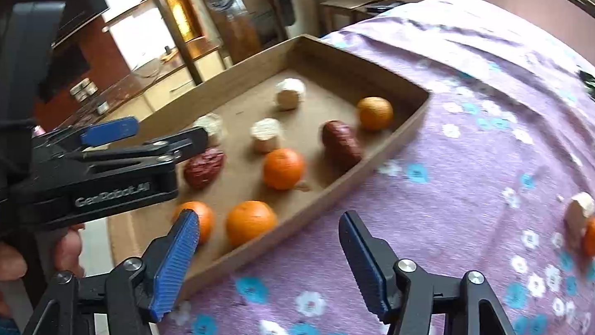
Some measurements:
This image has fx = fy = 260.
| the orange at (249, 218) measured width | 35 mm. |
| the orange at (249, 218) depth (from camera) | 165 mm. |
| distance camera to the shallow cardboard tray at (337, 77) | 295 mm. |
